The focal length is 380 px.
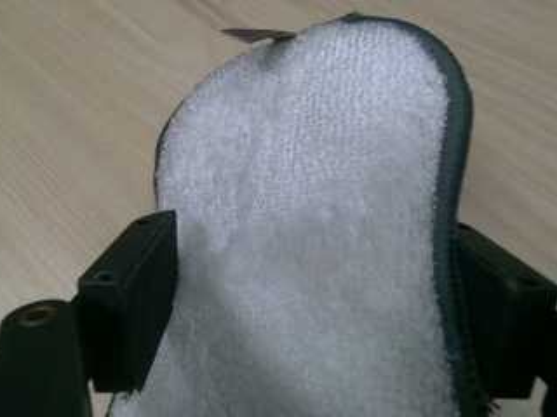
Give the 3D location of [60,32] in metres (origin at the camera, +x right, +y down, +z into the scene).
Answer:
(-0.097, -0.079, 0.162)

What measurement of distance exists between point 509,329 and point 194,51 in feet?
0.482

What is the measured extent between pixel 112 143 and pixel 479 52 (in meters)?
0.151

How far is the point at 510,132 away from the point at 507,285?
0.097 meters

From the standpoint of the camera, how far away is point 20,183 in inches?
5.28

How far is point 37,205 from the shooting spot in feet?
0.429

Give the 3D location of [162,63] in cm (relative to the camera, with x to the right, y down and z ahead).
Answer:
(-4.8, -6.1, 15.5)

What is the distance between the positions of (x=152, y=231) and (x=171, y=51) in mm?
105

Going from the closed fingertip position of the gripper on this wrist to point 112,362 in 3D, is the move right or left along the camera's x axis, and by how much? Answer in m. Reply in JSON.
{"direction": "left", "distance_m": 0.033}

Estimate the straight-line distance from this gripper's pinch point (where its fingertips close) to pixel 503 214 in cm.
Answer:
7.5

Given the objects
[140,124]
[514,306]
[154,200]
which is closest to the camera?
[514,306]

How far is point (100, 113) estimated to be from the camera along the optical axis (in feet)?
0.478

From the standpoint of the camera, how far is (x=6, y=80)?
152 millimetres

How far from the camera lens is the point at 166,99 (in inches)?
5.84

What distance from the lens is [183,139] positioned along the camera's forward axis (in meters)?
0.115

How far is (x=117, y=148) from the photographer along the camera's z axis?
14.0 centimetres

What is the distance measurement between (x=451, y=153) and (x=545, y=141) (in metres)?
0.082

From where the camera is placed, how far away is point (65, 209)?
0.131 meters

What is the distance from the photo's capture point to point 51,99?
5.84 inches

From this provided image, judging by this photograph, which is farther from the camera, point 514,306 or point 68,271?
point 68,271

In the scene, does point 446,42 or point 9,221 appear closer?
point 9,221

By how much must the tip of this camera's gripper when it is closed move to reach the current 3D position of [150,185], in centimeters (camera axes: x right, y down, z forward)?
(-4.8, -1.5, 1.9)

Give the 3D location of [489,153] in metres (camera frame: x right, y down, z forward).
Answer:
(0.076, -0.020, 0.139)

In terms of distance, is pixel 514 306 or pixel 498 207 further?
pixel 498 207

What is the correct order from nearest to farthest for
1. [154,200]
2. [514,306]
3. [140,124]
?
1. [514,306]
2. [154,200]
3. [140,124]

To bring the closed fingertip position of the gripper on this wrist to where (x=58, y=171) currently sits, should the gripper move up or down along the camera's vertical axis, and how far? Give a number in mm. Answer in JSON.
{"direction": "up", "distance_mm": 20}

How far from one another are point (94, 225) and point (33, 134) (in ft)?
0.160
